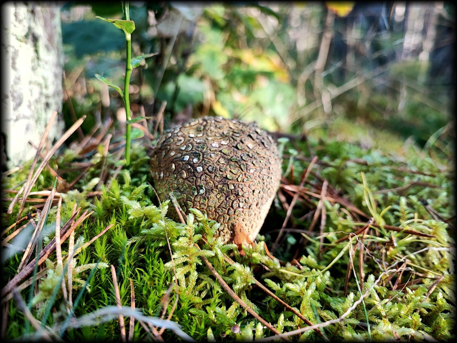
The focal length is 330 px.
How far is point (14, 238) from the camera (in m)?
0.13
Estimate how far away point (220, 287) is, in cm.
13.0
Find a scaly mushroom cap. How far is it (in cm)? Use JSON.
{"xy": [219, 172], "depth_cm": 14.2}
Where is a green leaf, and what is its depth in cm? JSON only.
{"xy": [121, 25], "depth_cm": 12.8}
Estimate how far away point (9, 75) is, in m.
0.17
